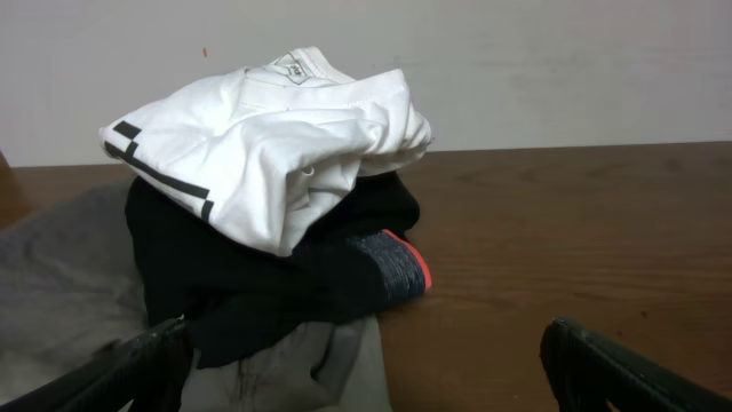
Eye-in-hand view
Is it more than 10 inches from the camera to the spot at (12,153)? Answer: yes
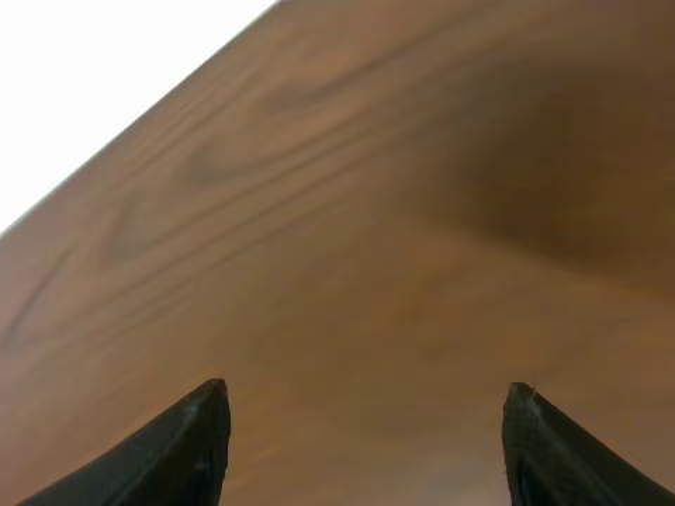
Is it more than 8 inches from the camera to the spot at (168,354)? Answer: yes
